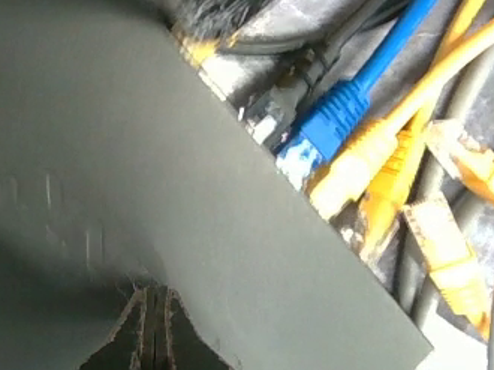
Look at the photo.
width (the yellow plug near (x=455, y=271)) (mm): 13
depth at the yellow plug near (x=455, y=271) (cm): 17
